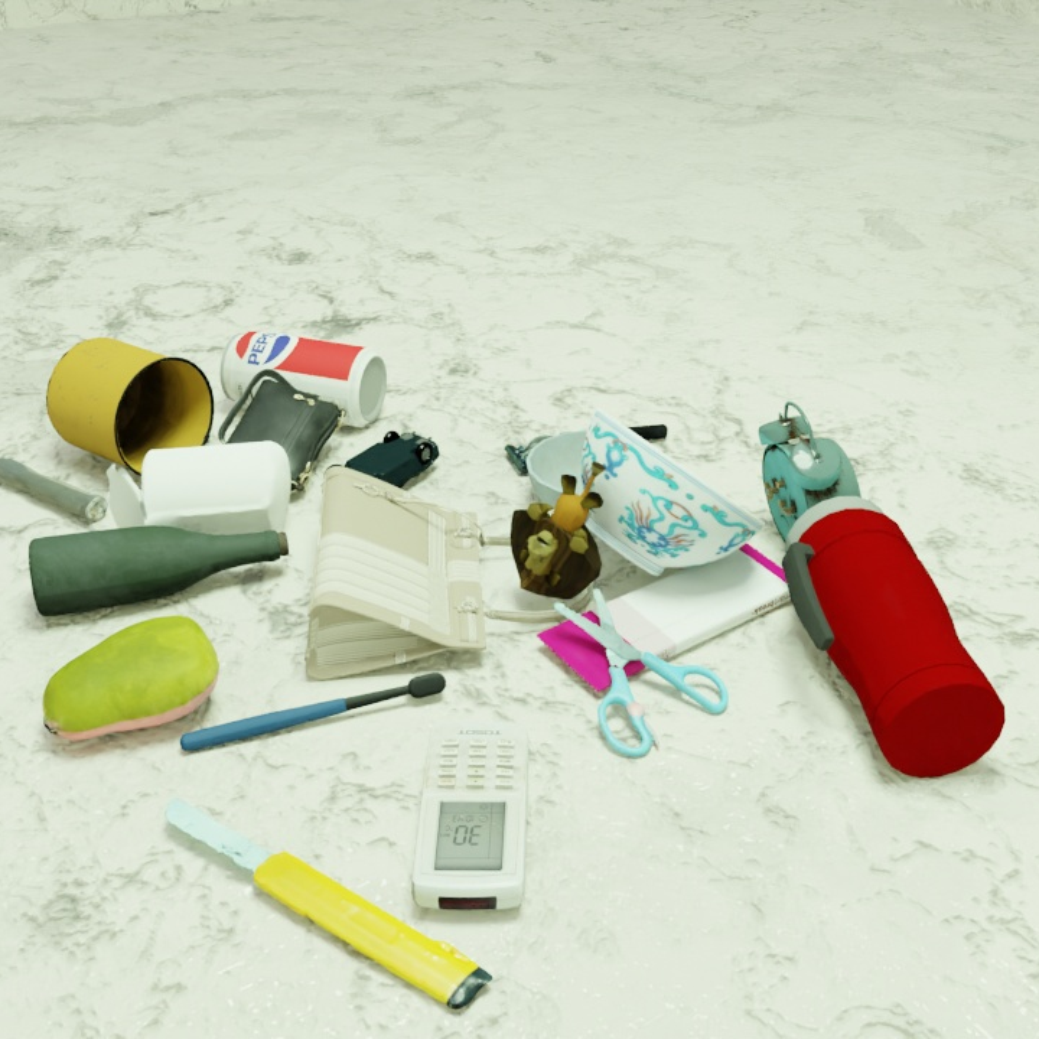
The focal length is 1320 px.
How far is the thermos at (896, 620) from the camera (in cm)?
85.3
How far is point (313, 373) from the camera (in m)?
1.132
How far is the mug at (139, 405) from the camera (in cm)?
109.8
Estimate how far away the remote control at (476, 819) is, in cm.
75.2
